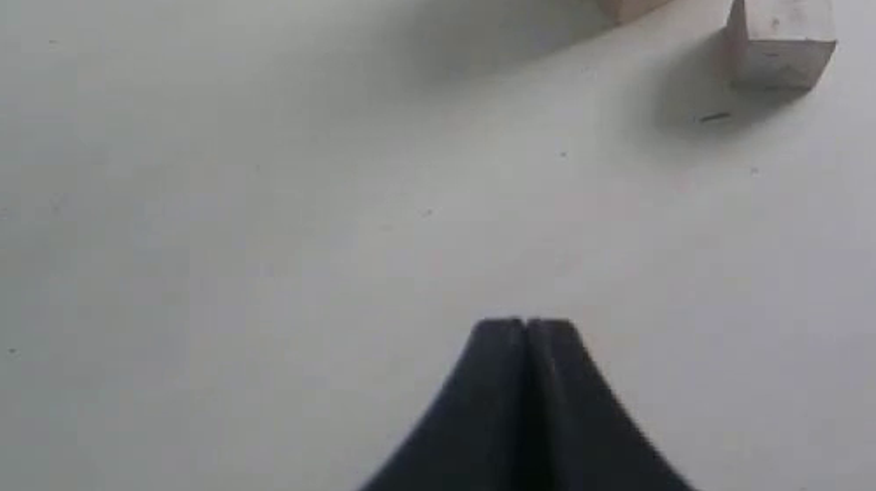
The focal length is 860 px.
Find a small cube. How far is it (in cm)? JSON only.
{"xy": [782, 25], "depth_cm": 39.6}
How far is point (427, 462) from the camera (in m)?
0.080
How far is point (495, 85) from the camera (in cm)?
42.9
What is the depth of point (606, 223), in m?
0.390
